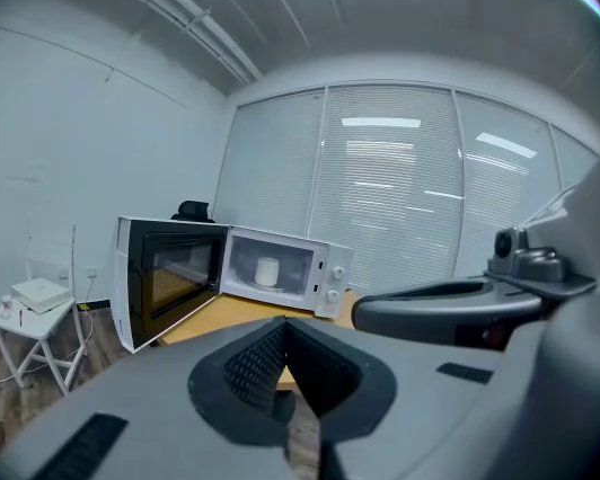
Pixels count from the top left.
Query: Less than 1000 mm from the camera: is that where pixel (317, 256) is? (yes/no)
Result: Yes
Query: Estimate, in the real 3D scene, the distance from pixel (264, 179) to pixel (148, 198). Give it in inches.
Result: ~46.5 in
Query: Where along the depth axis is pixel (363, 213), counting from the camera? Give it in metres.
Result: ~1.212 m
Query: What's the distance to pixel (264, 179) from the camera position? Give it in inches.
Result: ~60.3 in
